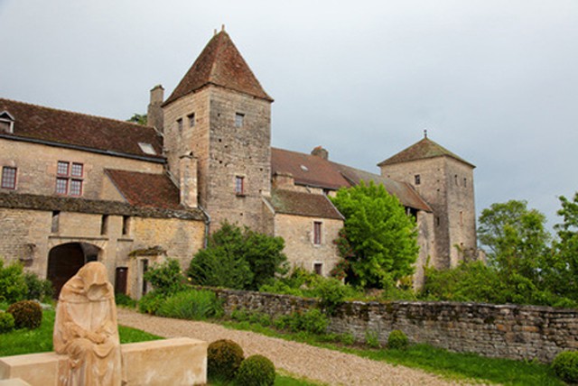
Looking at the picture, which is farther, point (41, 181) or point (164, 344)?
point (41, 181)

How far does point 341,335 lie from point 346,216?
551 inches

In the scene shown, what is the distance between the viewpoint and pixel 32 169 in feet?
63.0

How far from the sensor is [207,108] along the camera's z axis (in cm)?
2197

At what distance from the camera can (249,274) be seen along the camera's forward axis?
63.3ft

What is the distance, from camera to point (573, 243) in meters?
10.1

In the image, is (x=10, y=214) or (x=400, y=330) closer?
(x=400, y=330)

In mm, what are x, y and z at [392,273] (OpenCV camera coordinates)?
(5532, 4324, 24266)

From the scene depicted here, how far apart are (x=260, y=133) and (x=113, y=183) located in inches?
302

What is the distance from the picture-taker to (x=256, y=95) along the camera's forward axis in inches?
929

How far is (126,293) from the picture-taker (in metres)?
18.0

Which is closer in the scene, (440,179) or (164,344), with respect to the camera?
(164,344)

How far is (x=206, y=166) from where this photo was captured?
2148 centimetres

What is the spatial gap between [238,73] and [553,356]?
766 inches

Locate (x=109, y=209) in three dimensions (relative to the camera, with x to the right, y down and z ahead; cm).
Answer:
(-698, 65, 1767)

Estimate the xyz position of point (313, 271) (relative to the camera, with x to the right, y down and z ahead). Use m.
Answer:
(1.24, 3.96, 22.72)

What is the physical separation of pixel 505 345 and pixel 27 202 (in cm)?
1544

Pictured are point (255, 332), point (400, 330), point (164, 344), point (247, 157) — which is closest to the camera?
point (164, 344)

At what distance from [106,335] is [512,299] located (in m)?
9.43

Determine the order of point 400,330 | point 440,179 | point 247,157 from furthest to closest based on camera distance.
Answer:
point 440,179 > point 247,157 > point 400,330

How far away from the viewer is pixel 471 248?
135ft

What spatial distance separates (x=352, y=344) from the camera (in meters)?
11.5

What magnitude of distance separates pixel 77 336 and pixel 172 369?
161 cm
